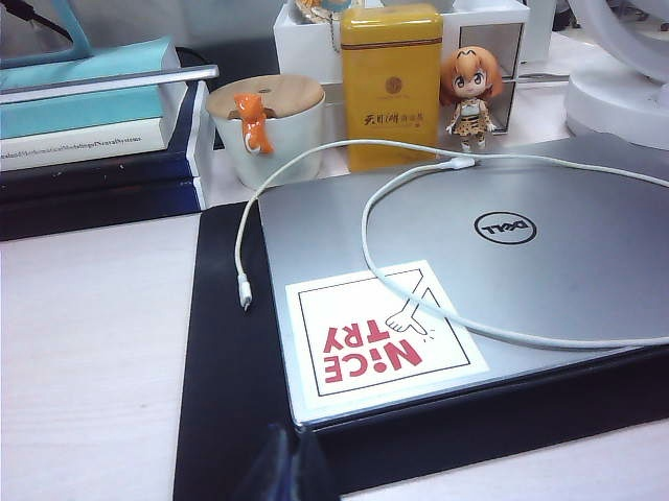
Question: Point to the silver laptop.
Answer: <470, 283>

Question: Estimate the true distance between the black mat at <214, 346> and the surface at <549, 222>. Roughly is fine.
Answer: Approx. 9 inches.

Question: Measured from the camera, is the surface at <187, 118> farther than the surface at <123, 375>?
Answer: Yes.

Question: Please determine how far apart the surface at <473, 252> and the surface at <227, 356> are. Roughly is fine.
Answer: Approx. 7 inches.

